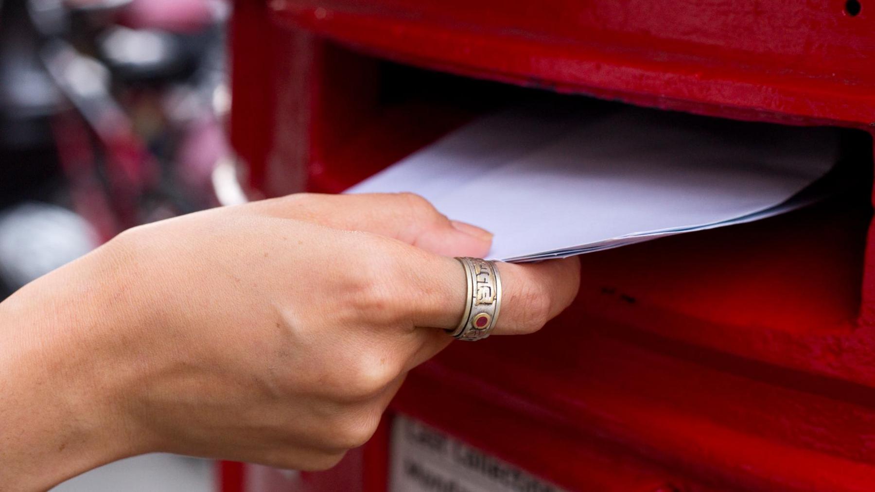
In this image, the depth of the stack of envelopes is roughly 14.9 inches.
The vector from pixel (388, 319) to the stack of envelopes at (610, 174) has a length of 3.3 inches.
Measured in 3D, the distance from the silver ring at (479, 299) to pixel (349, 171) is 4.8 inches.
Pixel (349, 171) is farther from the camera than pixel (388, 319) by 4.4 inches.
The z-distance from the camera to the silver ring is 13.0 inches.
